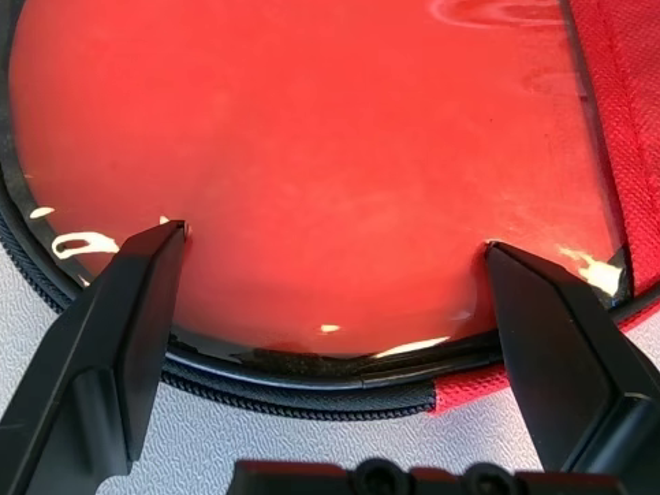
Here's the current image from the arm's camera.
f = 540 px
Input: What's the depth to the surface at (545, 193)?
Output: about 6.0 inches
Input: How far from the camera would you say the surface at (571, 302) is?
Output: about 3.9 inches
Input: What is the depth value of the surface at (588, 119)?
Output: about 6.4 inches
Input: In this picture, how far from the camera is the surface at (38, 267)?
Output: about 4.9 inches
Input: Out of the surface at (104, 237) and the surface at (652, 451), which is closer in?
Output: the surface at (652, 451)
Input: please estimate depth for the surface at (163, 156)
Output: about 5.4 inches
